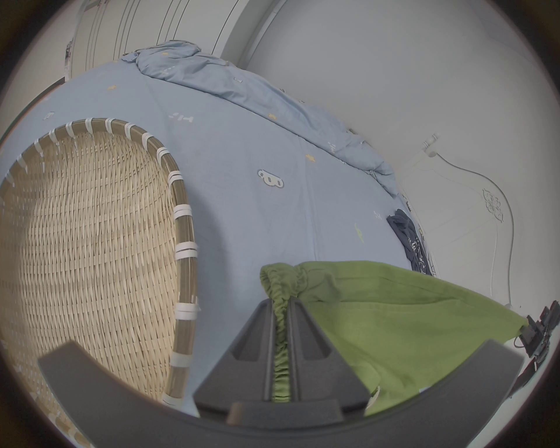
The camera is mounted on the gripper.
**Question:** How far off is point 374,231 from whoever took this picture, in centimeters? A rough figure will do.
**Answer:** Close to 39cm.

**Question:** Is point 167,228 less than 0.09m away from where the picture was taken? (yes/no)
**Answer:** No.

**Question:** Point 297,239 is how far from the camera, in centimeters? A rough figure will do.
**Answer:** Roughly 23cm.

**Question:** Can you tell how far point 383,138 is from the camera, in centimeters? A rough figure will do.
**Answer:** Looks like 134cm.

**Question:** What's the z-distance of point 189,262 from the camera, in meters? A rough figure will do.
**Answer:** 0.07m from the camera.

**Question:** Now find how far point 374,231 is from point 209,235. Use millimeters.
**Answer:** About 419mm.

